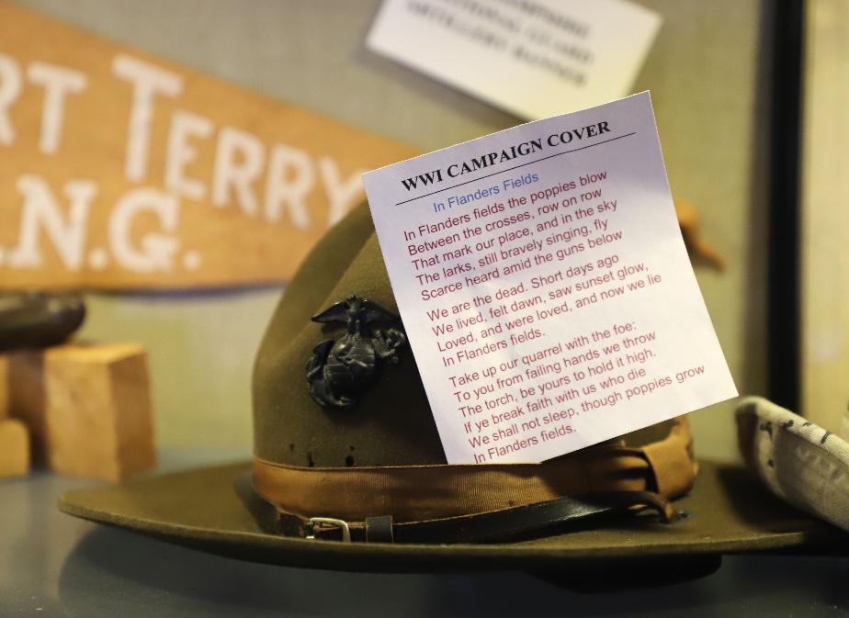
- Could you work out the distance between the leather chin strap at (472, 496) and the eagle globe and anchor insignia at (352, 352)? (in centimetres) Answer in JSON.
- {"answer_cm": 7.5}
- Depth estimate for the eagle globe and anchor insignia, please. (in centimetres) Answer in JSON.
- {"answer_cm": 49.3}
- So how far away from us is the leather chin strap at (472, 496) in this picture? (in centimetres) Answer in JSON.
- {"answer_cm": 48.3}
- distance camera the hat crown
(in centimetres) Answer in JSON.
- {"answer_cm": 53.2}
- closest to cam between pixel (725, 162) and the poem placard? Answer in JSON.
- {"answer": "poem placard"}
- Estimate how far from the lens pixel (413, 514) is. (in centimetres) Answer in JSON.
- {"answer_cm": 48.8}
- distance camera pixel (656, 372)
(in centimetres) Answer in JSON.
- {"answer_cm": 48.2}
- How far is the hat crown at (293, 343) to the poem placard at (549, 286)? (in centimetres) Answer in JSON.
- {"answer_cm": 11.9}
